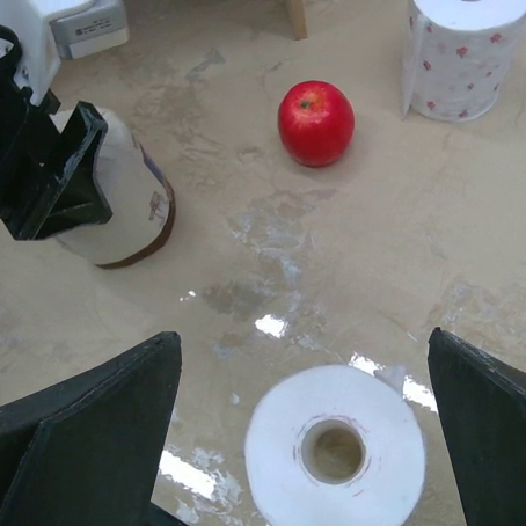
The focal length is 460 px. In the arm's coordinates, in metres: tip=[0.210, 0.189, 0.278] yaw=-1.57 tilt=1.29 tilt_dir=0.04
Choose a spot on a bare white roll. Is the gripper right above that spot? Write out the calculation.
Bare white roll: at (337, 512)
Going straight down, the gripper lands at: (335, 408)
Offset right in the image ≈ 0.000 m
Offset up in the image ≈ -0.059 m
Image right, in the arm's axes = (cos(yaw), sin(yaw)) = (cos(-1.57), sin(-1.57)) = (0.001, -1.000)
Image up, in the arm's axes = (-sin(yaw), cos(yaw)) = (1.000, 0.001)
Move = offset right * image right + offset up * image up = 0.000 * (0.001, -1.000) + (-0.059) * (1.000, 0.001) = (-0.059, 0.000) m
Target = tip + move = (0.210, 0.189) + (-0.059, 0.000) = (0.151, 0.189) m
Length of the move = sqrt((-0.059)^2 + 0.000^2) = 0.059 m
Lined up (within 0.02 m)? 0.059 >= 0.02, so no
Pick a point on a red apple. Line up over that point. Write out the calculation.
Red apple: at (314, 115)
Going straight down, the gripper lands at: (335, 408)
Offset right in the image ≈ -0.016 m
Offset up in the image ≈ 0.272 m
Image right, in the arm's axes = (cos(yaw), sin(yaw)) = (cos(-1.57), sin(-1.57)) = (0.001, -1.000)
Image up, in the arm's axes = (-sin(yaw), cos(yaw)) = (1.000, 0.001)
Move = offset right * image right + offset up * image up = -0.016 * (0.001, -1.000) + 0.272 * (1.000, 0.001) = (0.272, 0.016) m
Target = tip + move = (0.210, 0.189) + (0.272, 0.016) = (0.482, 0.205) m
Length of the move = sqrt(0.272^2 + 0.016^2) = 0.272 m
Lined up before the move (within 0.02 m)? 0.272 >= 0.02, so no
